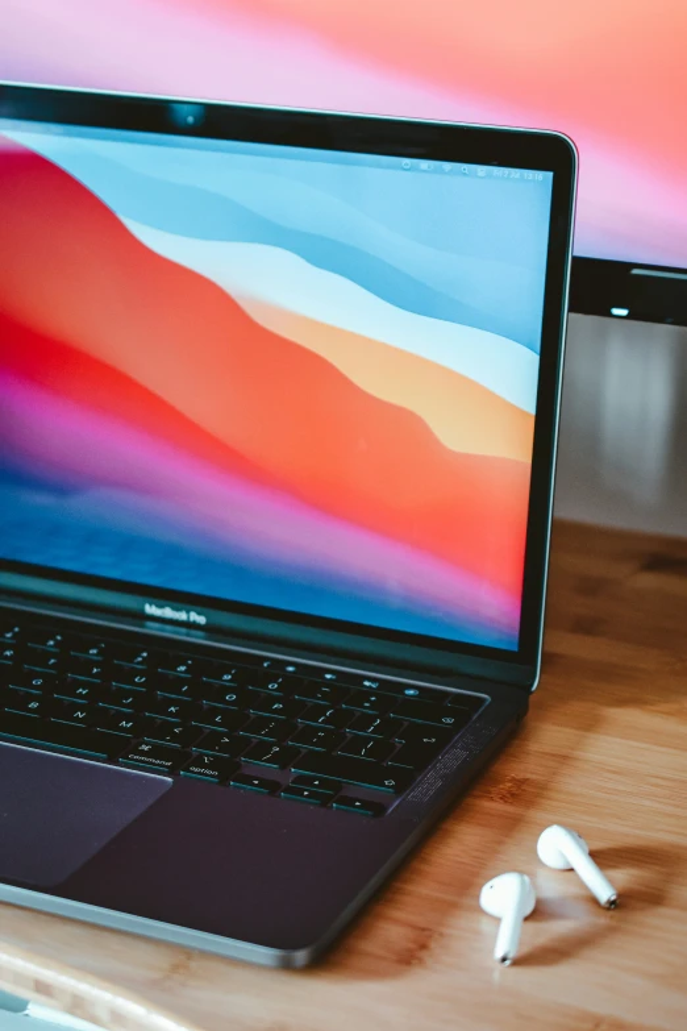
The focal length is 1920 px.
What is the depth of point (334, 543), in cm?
85.6
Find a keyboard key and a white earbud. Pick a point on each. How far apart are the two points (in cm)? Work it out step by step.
Keyboard key: pixel (354, 772), depth ≈ 73.7 cm
White earbud: pixel (508, 910), depth ≈ 65.2 cm
Offset across the image ≈ 6.3 cm
Depth offset = 73.7 − 65.2 = 8.5 cm
Straight-line distance = √(offset across the image² + depth offset²) = √(6.3² + 8.5²) = 10.6 cm
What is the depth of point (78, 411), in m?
0.893
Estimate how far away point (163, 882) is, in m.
0.667
